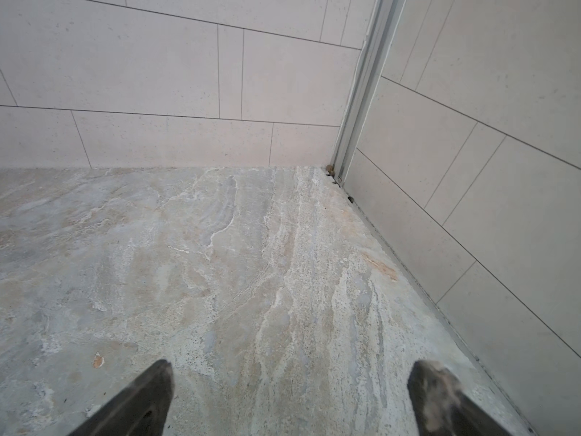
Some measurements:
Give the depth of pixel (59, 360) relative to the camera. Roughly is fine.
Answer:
0.19 metres.
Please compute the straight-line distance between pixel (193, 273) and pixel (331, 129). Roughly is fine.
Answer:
0.38 metres.
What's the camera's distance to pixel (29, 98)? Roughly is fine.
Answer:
0.34 metres.
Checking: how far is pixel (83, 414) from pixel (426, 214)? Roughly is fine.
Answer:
0.43 metres.
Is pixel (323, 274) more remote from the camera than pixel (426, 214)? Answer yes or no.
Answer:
No.
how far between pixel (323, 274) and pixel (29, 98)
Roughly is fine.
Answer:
0.46 metres.
